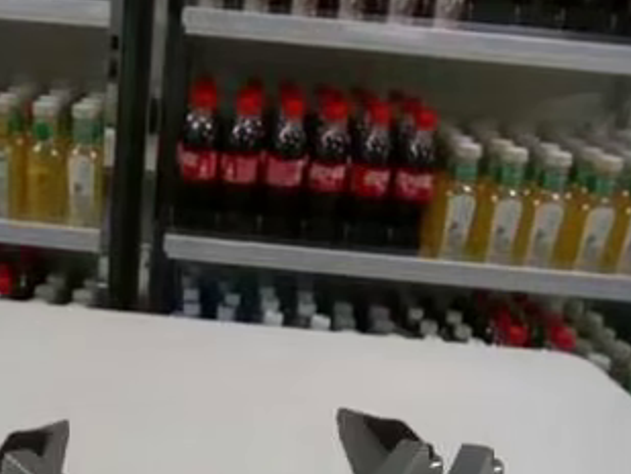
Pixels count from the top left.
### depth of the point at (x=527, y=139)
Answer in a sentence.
It's about 124.7 cm away.

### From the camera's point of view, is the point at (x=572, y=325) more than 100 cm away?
Yes.

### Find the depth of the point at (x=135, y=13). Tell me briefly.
About 92.3 cm.

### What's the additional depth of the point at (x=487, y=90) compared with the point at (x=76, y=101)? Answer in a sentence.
That's about 29.1 cm.

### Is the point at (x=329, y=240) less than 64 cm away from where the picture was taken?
No.

